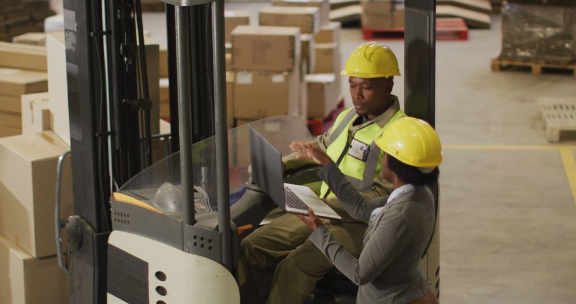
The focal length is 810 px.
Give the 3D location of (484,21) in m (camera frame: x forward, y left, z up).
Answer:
(15.68, -3.82, 2.54)

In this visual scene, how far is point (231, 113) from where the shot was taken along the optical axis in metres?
8.65

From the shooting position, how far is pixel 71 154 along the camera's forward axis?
4226 millimetres

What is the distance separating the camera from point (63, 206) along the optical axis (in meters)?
4.68

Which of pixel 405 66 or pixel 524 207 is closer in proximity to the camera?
pixel 405 66

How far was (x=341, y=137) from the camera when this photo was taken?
4.09m

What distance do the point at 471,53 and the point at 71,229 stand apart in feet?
34.6

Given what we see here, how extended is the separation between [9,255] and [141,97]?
1.39m

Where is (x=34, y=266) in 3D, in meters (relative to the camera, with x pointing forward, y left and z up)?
(4.71, 1.48, -0.67)

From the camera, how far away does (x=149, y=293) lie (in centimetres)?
343

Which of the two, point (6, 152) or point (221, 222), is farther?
point (6, 152)

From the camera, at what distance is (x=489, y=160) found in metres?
8.67

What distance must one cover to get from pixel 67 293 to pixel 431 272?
7.52 ft

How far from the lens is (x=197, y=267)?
126 inches

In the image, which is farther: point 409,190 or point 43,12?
point 43,12

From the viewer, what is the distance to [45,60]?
6.71 m

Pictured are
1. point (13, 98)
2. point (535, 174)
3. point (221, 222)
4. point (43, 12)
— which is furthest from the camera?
point (43, 12)

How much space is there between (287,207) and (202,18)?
164 centimetres

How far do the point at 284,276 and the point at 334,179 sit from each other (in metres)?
0.49

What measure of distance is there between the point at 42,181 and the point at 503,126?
6620 millimetres

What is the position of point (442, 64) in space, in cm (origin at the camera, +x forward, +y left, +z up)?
(1297, -249, 141)

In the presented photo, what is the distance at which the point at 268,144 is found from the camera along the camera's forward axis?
3.42m

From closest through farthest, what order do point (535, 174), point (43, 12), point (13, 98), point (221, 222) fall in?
point (221, 222), point (13, 98), point (535, 174), point (43, 12)
